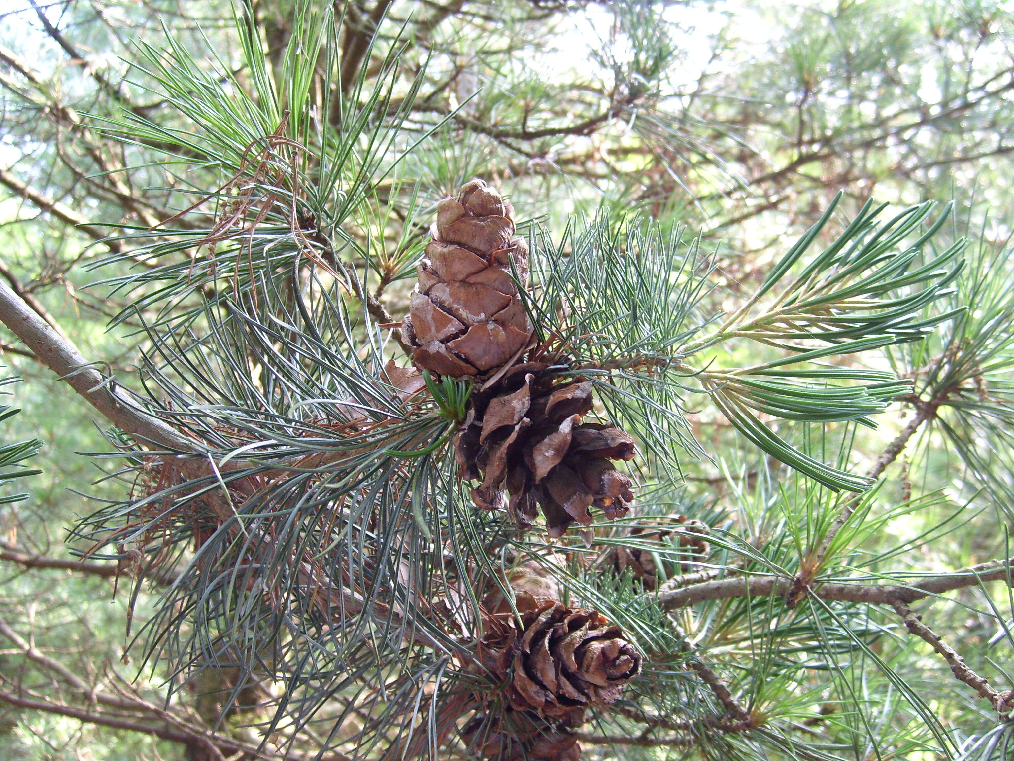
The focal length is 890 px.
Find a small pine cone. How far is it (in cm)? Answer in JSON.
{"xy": [468, 287], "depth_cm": 27.9}
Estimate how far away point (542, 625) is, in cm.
33.0
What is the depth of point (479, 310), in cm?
27.8
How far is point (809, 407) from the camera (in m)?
0.258
